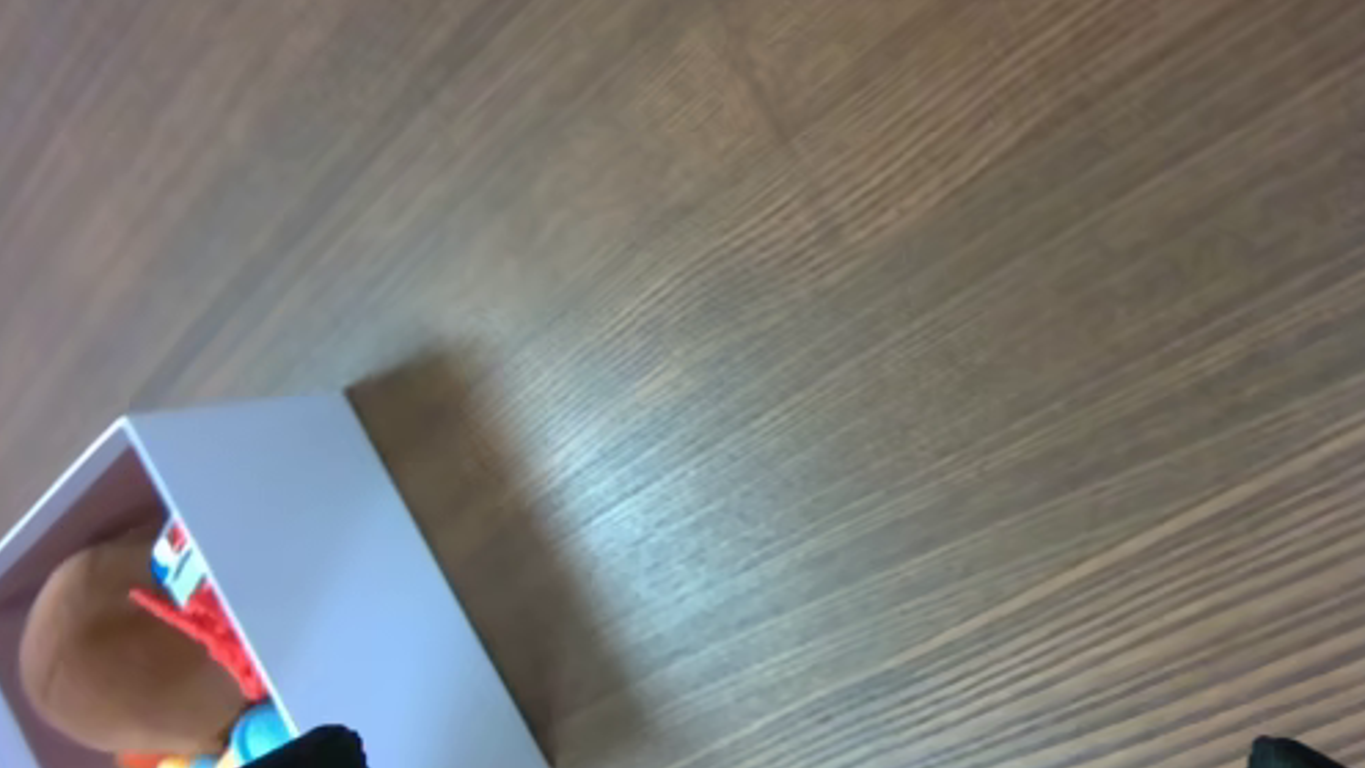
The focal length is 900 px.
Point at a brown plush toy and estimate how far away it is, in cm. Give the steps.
Location: (130, 689)
Edge pixels: (65, 563), (165, 753)
Size in the image = sqrt((165 - 65)**2 + (753 - 563)**2) = 215 px
Physical size ~ 8.9 cm
Distance from the camera = focal length * physical size / size in the image = 900 * 8.9 / 215 = 37.3 cm
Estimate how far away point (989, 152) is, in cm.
27.2
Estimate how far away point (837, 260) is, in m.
0.295
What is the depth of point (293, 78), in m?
0.371
